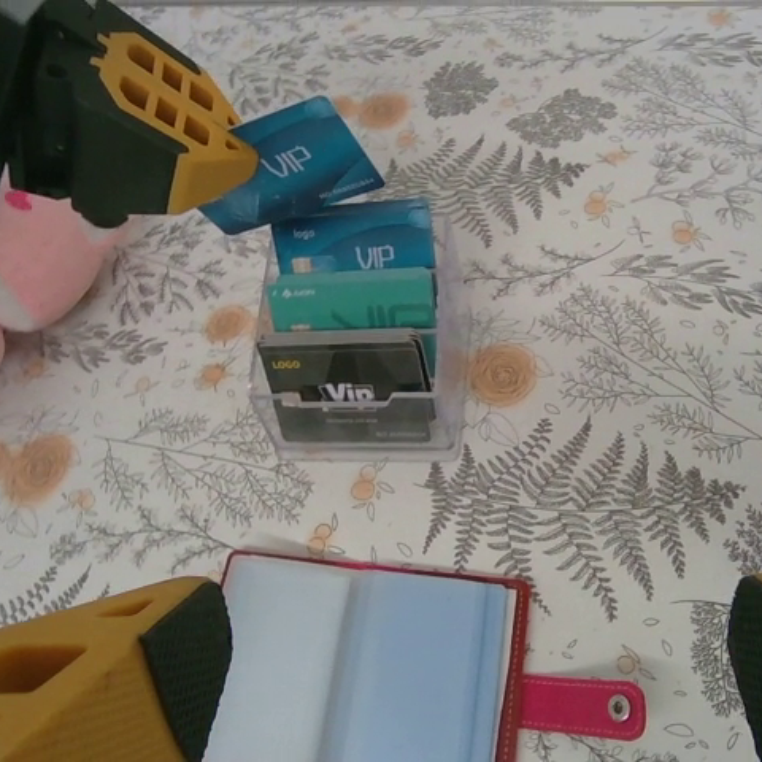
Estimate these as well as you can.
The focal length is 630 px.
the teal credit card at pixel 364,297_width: 3 centimeters.
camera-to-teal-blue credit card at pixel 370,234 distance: 33 centimeters.
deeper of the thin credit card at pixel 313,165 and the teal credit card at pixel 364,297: The teal credit card.
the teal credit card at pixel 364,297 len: 9 centimeters.
